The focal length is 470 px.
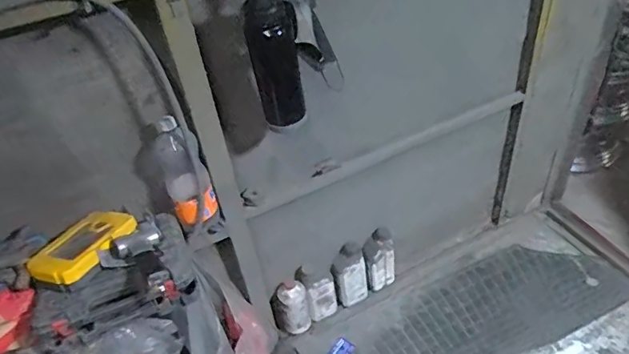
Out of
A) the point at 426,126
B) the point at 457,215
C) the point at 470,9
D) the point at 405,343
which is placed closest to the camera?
the point at 470,9

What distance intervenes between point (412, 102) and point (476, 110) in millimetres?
201

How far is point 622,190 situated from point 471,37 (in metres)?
0.827

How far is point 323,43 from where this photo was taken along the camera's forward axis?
881mm

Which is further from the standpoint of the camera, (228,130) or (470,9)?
(470,9)

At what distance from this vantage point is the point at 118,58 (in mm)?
854

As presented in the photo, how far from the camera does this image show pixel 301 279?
1.336 metres

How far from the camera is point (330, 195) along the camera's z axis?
121.2 cm

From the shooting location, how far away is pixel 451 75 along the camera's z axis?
1.178 meters

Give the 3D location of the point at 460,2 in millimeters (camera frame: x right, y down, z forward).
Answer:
(332, -398, 1077)

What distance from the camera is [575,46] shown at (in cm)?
121.5

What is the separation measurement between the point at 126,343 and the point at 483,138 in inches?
41.20

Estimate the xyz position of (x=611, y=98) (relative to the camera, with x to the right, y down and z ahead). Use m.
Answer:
(0.991, -0.260, 1.577)

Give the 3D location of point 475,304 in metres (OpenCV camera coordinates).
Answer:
(0.481, 0.381, 1.410)

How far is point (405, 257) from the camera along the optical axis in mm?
1500

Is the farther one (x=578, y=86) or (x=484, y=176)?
(x=484, y=176)

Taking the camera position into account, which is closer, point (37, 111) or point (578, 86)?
point (37, 111)

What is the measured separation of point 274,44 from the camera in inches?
30.83

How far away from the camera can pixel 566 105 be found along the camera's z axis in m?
1.309

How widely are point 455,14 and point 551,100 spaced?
42.0 centimetres

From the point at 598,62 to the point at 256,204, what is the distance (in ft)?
3.160

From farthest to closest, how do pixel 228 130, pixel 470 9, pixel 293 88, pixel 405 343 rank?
1. pixel 405 343
2. pixel 470 9
3. pixel 228 130
4. pixel 293 88

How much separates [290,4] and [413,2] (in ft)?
1.156
